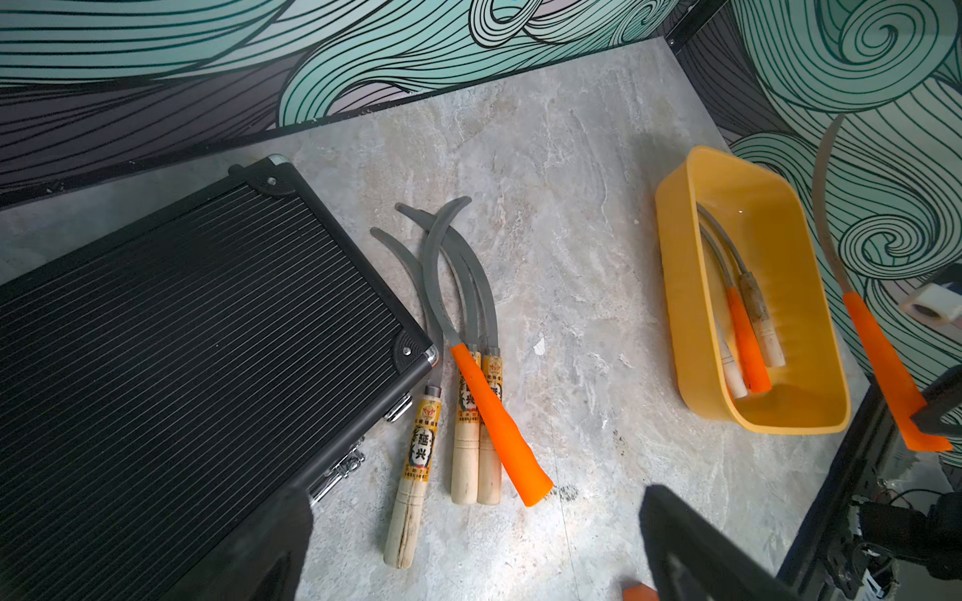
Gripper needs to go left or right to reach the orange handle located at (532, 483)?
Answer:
From what I can see, right.
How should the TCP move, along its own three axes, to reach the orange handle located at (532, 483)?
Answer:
You'd move 50 millimeters to the right, 171 millimeters down and 134 millimeters forward.
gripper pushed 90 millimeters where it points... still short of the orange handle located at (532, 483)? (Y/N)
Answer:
Y
